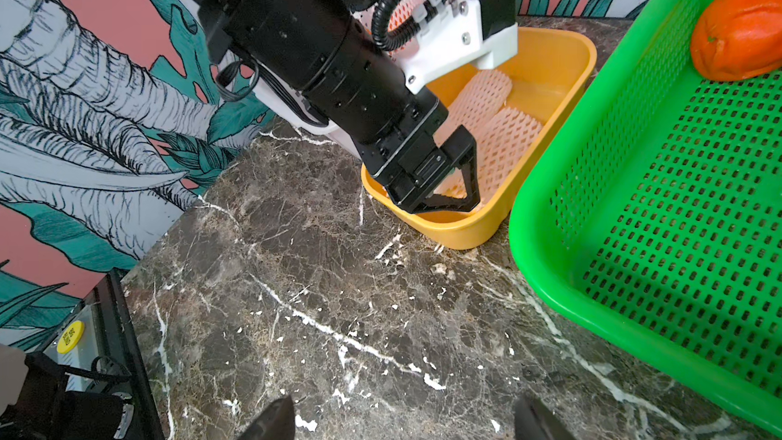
Guess how far the edge orange at (762,24) is from the lens. Answer in m. Just the number.
Answer:
0.241
How much should the hand move up or down, in its own frame, to line up with the edge orange at (762,24), in m?
Answer:
0.118 up
Relative to my fingertips, how far to the side is the edge orange at (762,24), in m?
Answer:
0.279 right
